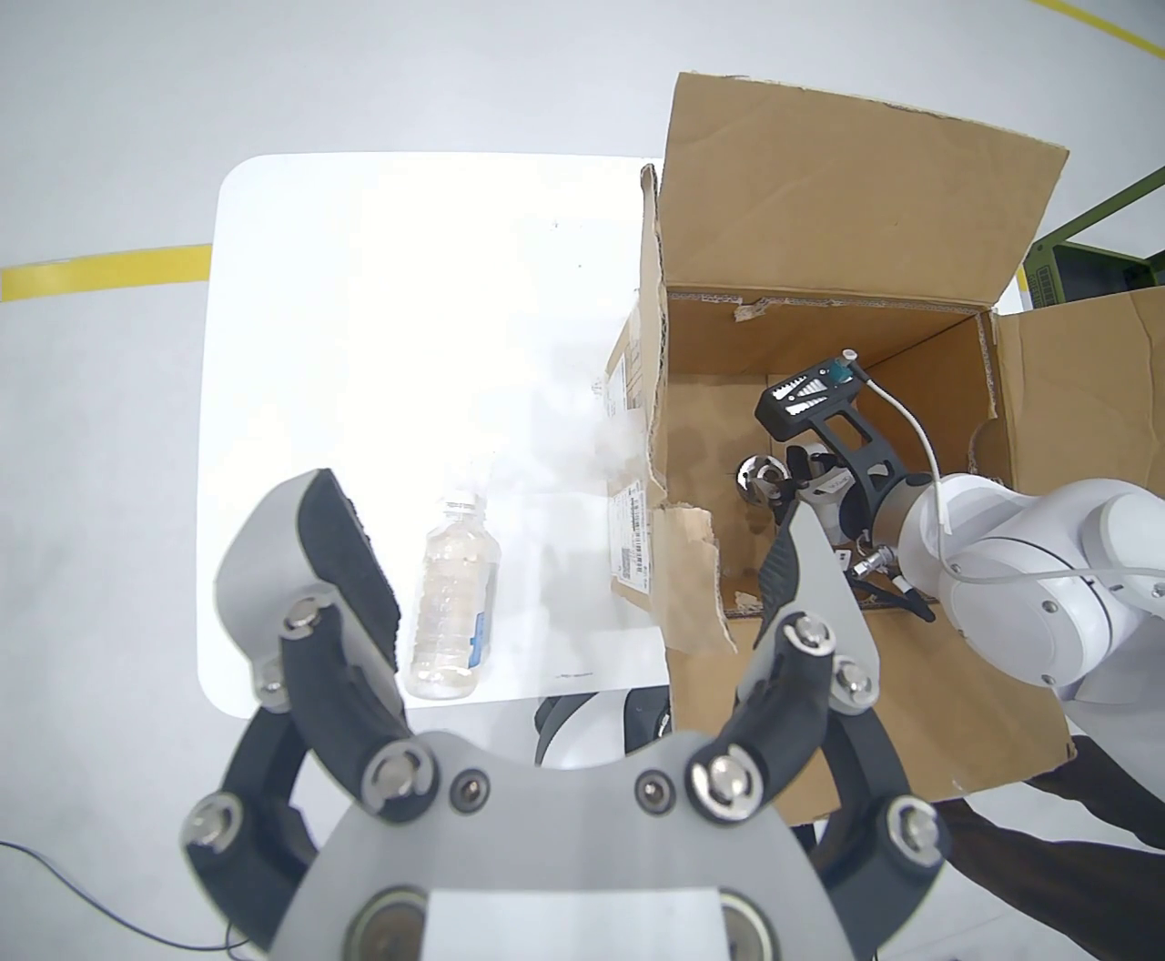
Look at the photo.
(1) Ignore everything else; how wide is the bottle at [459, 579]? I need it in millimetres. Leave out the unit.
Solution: 67
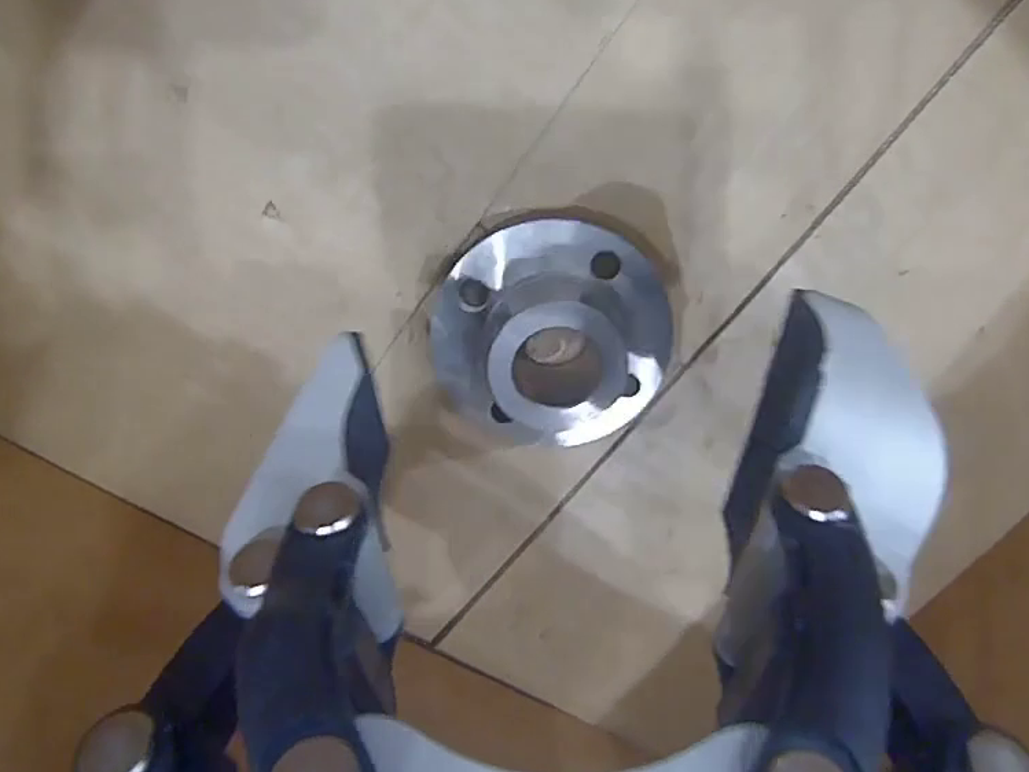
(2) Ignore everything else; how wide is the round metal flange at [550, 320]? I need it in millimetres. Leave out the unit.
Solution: 55
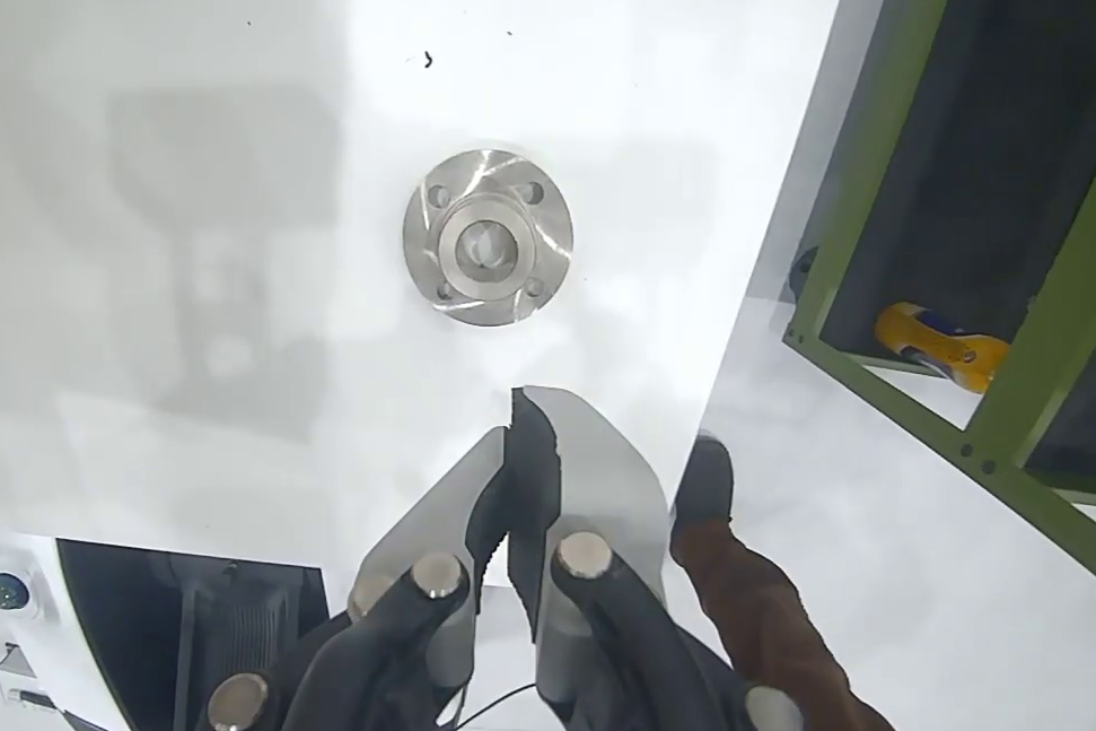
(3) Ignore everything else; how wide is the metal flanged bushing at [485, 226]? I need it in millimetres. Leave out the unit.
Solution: 56
